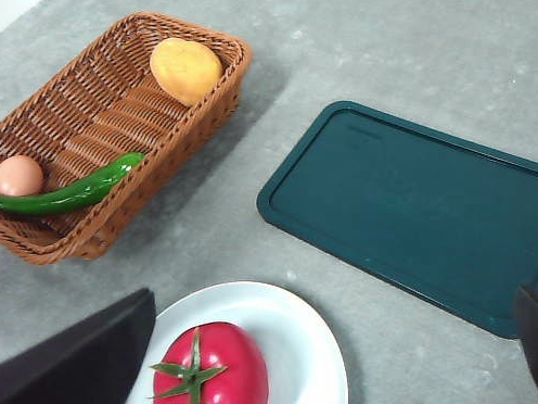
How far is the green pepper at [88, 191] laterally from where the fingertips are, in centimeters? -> Looks like 23.6 centimeters left.
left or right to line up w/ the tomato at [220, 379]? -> Pretty sure it's left.
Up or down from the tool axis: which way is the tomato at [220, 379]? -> It's down in the gripper's frame.
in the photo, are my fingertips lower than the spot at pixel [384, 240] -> Yes.
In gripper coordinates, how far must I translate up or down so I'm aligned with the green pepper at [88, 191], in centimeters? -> You'd move 10.4 centimeters down.
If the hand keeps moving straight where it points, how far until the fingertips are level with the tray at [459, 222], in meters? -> Something like 0.284 meters.
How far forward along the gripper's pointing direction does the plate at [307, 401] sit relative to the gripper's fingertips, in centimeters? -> Approximately 17.5 centimeters.
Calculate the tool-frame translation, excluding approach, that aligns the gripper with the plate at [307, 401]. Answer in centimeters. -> The gripper should go 2.0 centimeters left and 20.7 centimeters down.
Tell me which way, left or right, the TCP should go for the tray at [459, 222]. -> Right, I think.
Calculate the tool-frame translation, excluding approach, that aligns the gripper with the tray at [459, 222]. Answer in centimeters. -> To center the tray at [459, 222] on the tool axis, the gripper moves 11.0 centimeters right and 11.3 centimeters down.
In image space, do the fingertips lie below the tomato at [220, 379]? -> No.
